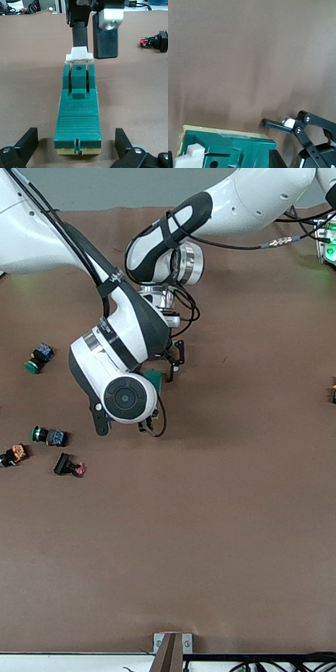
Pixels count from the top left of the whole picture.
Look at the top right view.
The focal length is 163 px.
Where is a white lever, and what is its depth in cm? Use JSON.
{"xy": [187, 166], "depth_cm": 14.6}
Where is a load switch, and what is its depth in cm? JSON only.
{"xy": [231, 161], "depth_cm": 18.3}
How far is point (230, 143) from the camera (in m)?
0.18
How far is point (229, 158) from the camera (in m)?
0.17
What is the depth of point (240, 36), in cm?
19.9
